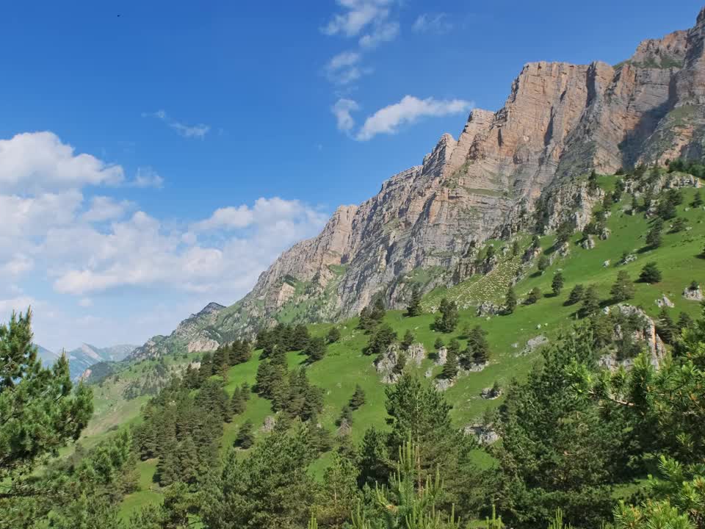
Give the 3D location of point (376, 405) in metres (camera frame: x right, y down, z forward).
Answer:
(3.49, 22.37, 76.43)

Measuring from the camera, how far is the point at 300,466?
35.2 meters

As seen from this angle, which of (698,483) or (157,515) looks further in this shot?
(157,515)

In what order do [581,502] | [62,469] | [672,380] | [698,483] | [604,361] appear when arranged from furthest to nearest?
[604,361] > [581,502] > [62,469] > [672,380] > [698,483]

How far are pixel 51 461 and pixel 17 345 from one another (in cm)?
452

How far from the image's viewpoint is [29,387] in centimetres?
1405

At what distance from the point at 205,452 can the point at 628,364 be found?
56655mm

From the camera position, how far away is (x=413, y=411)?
35.1 m

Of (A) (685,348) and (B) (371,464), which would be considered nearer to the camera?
(A) (685,348)

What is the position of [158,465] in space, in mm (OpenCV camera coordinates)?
(-29123, 30130, 69152)

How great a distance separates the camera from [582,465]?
2695 centimetres

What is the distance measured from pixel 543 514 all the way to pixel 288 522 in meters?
15.7

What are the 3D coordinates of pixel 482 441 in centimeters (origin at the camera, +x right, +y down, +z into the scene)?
(1543, 2130, 5955)

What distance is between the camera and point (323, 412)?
76020 millimetres

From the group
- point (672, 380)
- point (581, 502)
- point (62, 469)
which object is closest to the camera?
point (672, 380)

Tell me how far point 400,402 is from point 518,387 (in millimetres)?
16452

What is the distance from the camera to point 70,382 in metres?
15.3

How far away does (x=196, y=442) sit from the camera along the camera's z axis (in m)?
70.5

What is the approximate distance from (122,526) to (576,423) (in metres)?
31.9

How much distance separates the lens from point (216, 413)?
7734 centimetres

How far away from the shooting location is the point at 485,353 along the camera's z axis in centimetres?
7831

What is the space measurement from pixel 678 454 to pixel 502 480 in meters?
21.5

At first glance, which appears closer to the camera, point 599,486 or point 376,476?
point 599,486
